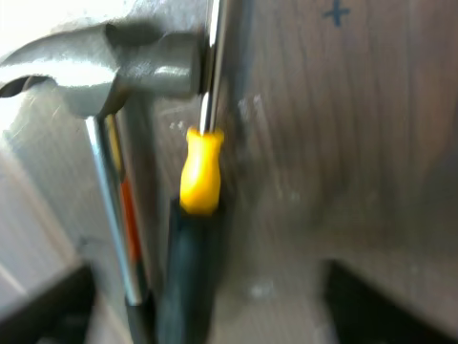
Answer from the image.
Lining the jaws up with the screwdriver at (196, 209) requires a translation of 0 cm to the left and 2 cm up.
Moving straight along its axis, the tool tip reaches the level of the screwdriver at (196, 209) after 1 cm.
